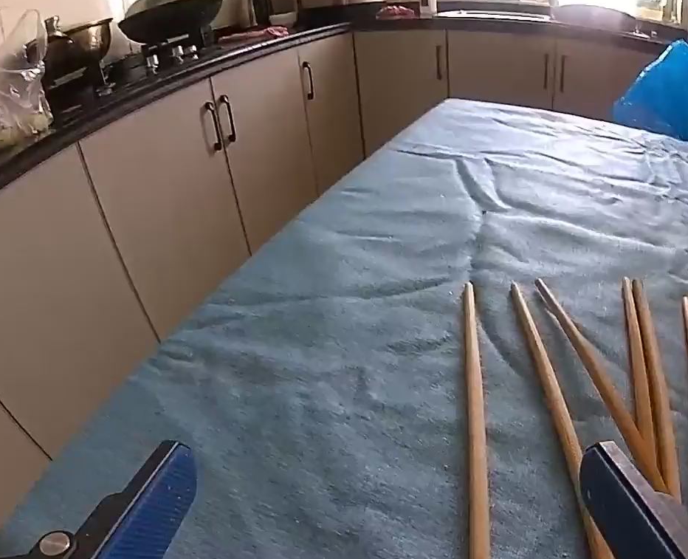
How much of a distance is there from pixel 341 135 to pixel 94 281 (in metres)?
1.079

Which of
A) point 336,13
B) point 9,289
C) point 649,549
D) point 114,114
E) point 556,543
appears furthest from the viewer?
point 336,13

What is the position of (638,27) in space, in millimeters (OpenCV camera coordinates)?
(1161, -1071, 1355)

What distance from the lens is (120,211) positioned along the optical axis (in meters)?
0.860

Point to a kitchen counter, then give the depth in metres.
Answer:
(25, 145), 0.661 metres

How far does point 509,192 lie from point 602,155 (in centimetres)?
17.2

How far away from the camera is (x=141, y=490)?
0.085m

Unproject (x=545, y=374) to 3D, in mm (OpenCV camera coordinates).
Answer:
(99, 46, 204)

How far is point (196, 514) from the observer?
0.554 feet

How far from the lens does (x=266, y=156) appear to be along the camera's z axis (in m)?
1.274

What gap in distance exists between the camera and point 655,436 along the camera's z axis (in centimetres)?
16.8

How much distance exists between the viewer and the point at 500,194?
1.212ft

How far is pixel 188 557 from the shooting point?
15.2 cm

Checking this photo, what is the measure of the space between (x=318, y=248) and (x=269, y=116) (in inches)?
40.67

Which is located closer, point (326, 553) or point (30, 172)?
point (326, 553)

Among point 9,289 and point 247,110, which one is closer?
point 9,289

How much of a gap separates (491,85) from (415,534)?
1542 mm

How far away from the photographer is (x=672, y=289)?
24.8 cm
